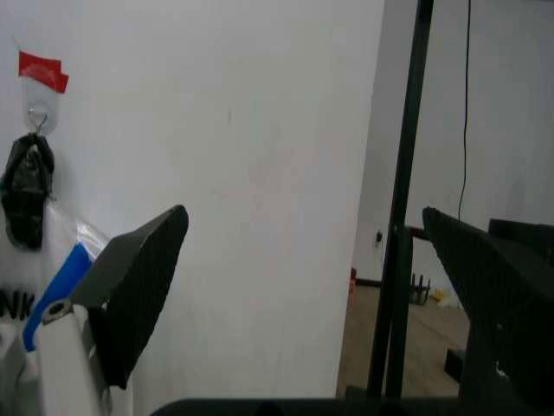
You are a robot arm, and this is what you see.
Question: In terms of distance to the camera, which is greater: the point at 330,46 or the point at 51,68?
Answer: point at 330,46

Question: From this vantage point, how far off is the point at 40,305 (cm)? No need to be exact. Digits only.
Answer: 36

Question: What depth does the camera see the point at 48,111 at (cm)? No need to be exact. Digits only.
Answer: 39

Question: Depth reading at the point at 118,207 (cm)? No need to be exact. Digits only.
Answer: 42

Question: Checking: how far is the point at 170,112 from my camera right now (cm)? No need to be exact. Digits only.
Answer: 43

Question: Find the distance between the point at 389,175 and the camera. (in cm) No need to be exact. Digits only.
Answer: 262

